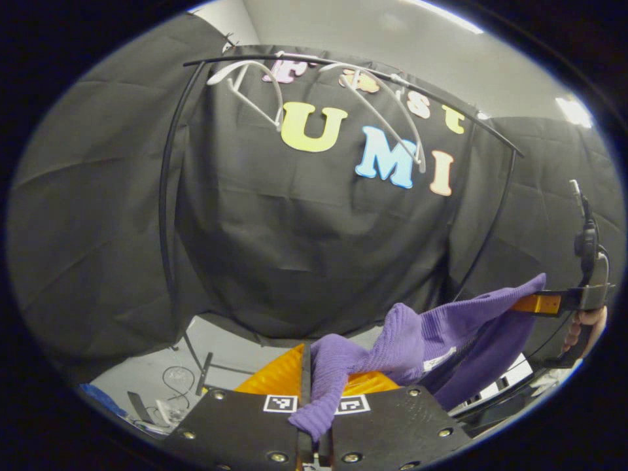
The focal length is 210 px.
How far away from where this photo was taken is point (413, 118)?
0.977 m

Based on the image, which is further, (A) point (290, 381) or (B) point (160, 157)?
(B) point (160, 157)

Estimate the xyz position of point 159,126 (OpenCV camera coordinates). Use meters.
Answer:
(-0.759, -0.619, 0.678)

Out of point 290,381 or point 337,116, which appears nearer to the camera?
point 290,381

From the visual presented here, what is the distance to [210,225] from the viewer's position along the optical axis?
105.8 centimetres

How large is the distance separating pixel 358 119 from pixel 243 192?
78.8 cm

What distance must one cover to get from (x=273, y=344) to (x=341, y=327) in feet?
1.537

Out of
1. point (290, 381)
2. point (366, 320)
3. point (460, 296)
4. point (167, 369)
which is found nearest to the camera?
point (290, 381)

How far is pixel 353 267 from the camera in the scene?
44.97 inches

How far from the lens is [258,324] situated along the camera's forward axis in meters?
1.148

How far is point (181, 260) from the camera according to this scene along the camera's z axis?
1043 mm

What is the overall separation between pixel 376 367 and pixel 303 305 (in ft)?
3.781

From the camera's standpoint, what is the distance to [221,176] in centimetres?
99.9

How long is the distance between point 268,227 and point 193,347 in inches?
34.38

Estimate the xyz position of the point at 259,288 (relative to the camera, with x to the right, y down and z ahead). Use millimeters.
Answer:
(-312, 347, 1133)

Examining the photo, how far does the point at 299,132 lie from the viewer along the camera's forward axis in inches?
40.22

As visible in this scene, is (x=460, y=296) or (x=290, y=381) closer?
(x=290, y=381)

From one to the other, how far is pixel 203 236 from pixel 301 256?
57.5 cm

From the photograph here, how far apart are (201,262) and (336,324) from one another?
3.169 feet

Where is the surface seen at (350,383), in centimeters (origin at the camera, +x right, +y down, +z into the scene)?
(2.0, 8.9, 8.3)

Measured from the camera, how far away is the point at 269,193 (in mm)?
1045

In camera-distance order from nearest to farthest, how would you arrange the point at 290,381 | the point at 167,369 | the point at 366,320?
the point at 290,381
the point at 167,369
the point at 366,320

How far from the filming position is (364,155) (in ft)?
3.437
